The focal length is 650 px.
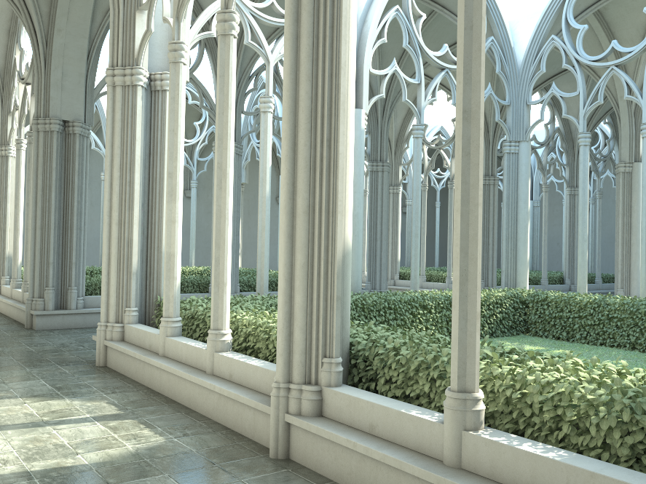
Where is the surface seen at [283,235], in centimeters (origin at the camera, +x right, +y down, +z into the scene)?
(-31, -5, 511)

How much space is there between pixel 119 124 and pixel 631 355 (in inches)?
333

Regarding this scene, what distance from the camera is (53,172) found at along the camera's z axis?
12.6m

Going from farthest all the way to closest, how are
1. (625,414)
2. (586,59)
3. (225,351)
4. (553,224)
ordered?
(553,224)
(586,59)
(225,351)
(625,414)

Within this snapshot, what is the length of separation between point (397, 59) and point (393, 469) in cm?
1445

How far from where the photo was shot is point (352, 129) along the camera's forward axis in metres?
5.37

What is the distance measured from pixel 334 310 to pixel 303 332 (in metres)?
0.31

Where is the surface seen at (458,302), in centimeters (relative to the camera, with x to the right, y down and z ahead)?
(82, 37, 388)

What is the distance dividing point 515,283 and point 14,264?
1135 centimetres

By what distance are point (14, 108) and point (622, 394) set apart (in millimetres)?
15917

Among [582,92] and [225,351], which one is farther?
[582,92]

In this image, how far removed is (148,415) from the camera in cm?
629

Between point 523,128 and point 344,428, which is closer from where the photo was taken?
point 344,428

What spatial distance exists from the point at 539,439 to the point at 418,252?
8421mm

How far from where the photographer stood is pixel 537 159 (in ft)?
72.0

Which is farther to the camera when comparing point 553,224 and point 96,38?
point 553,224

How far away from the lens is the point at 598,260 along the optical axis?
23956mm

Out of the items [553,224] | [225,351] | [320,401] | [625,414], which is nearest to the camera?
[625,414]

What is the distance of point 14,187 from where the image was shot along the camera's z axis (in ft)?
49.9

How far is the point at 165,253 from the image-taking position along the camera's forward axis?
25.1ft

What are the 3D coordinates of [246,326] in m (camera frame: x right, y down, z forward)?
(-0.83, 0.92, 7.08)

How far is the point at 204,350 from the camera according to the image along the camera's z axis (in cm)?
673

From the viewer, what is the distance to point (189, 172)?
91.5 feet
